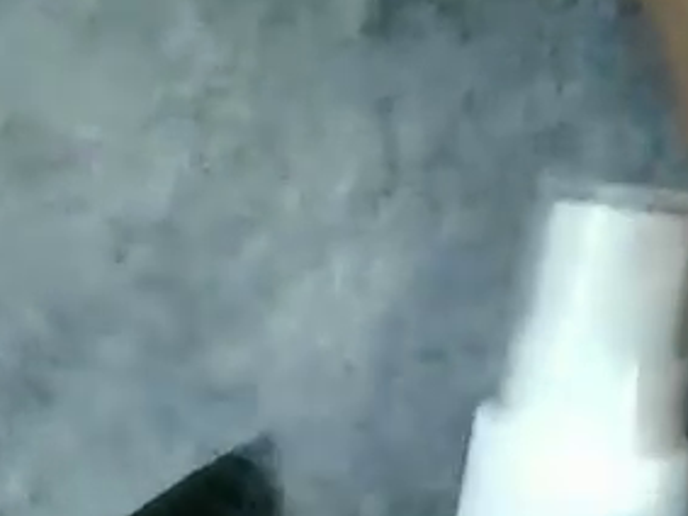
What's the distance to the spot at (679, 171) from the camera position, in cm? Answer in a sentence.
The distance between the lens and the spot at (679, 171) is 11 centimeters.
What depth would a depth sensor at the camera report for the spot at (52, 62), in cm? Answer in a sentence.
The distance between the lens and the spot at (52, 62) is 12 centimeters.
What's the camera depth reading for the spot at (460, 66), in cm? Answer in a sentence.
The spot at (460, 66) appears at a camera distance of 11 centimeters.
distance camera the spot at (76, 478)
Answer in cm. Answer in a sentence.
Along the camera's viewing axis, the spot at (76, 478) is 13 centimeters out.
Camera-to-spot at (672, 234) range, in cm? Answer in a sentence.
The spot at (672, 234) has a depth from the camera of 11 centimeters.
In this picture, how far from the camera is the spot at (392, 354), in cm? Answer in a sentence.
In camera coordinates, the spot at (392, 354) has a depth of 12 centimeters.
